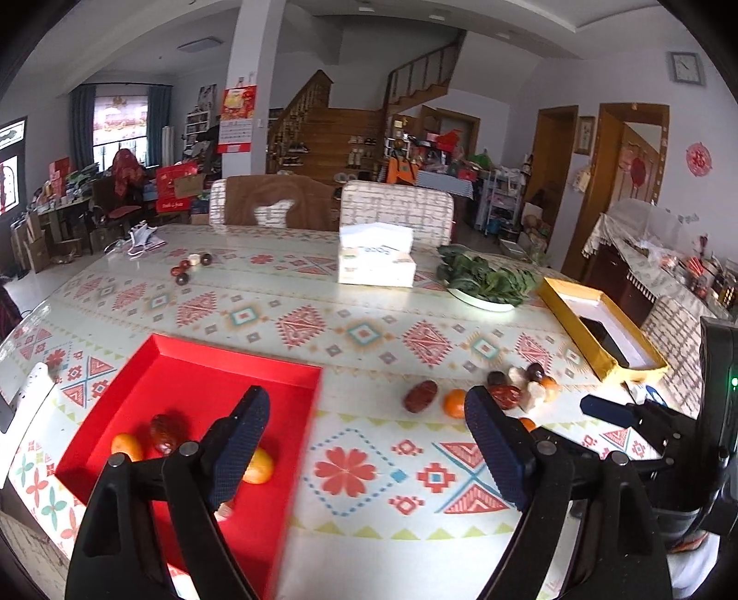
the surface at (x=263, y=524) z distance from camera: 169 millimetres.
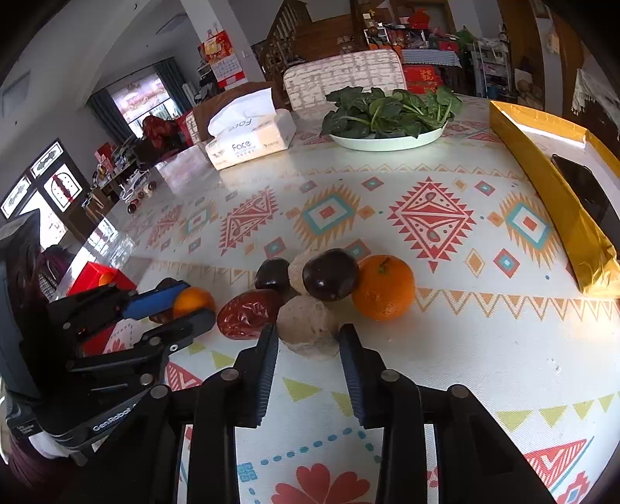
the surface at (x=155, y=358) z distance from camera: 103 millimetres.
